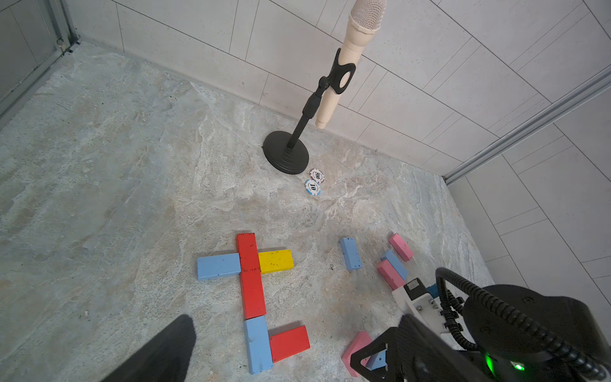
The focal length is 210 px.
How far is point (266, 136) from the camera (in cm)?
51.5
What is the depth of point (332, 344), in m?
0.344
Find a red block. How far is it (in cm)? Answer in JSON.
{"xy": [289, 343], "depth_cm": 30.6}
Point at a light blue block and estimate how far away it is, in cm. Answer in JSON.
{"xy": [348, 244], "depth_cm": 44.1}
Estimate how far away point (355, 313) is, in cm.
38.8
